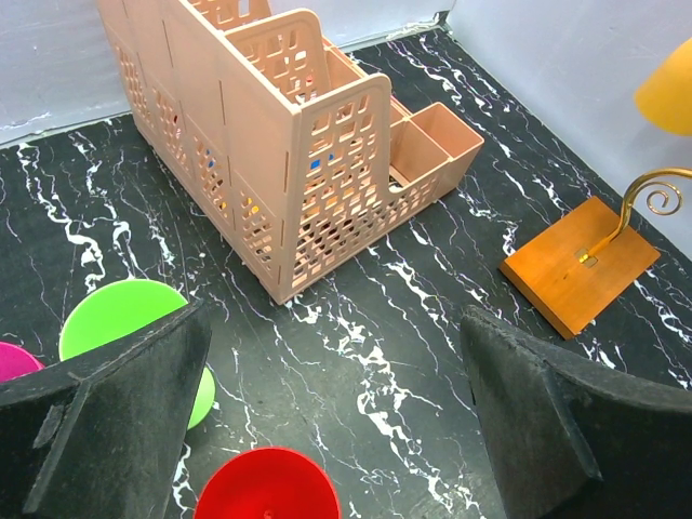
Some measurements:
If you stretched a string from the red cup located at (265, 487) straight to pixel (401, 256), how long would it be (mm)? -> 313 millimetres
What's the distance between pixel (26, 448) and pixel (461, 96) (mm)? -> 761 millimetres
Between pixel (129, 490) and the red cup located at (265, 487), which is nearer the lens? -> pixel (129, 490)
What distance is pixel (295, 469) from the camera at (mm)? -> 271 millimetres
Determine whether pixel (26, 448) is positioned at a distance of less than 140 millimetres from the camera. -> yep
